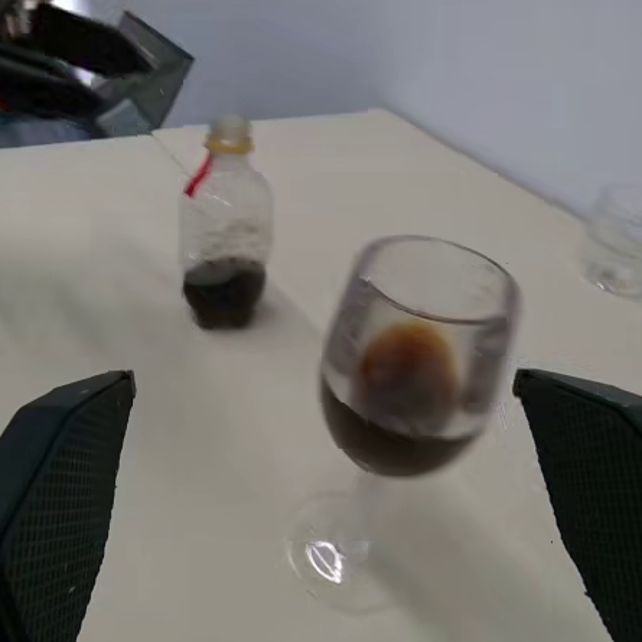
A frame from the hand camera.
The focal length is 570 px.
direct distance the dark drink seen at column 222, row 290–the bottle seen at column 225, row 204 ... 66mm
the bottle aperture needed ... 66mm
the bottle actual length ... 158mm
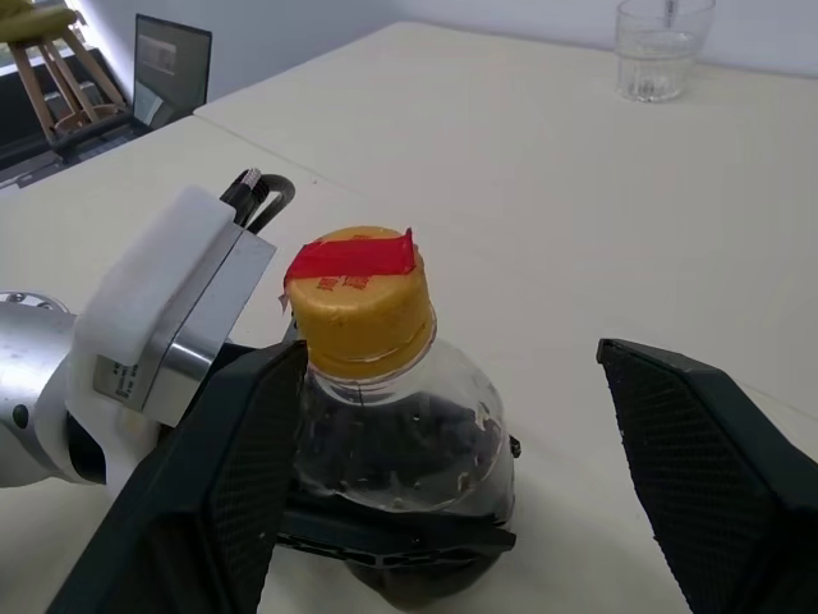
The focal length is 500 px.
direct distance the drink seen at column 657, row 58–the yellow cap seen at column 364, row 326 ... 506mm
the drink seen at column 657, row 58 aperture needed ... 63mm
